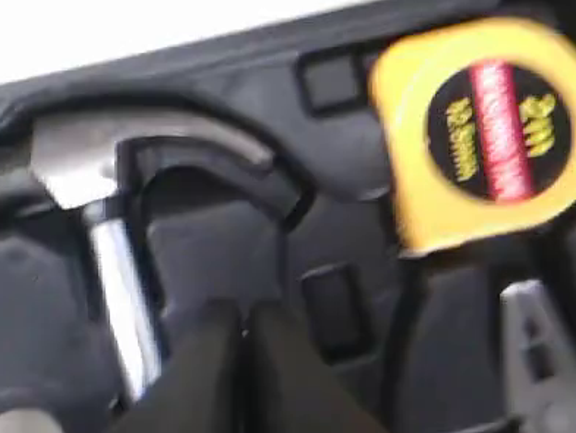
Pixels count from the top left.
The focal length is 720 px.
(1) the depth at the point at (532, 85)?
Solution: 7.6 in.
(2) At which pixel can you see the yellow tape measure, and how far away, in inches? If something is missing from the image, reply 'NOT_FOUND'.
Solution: (490, 128), 7.6 in
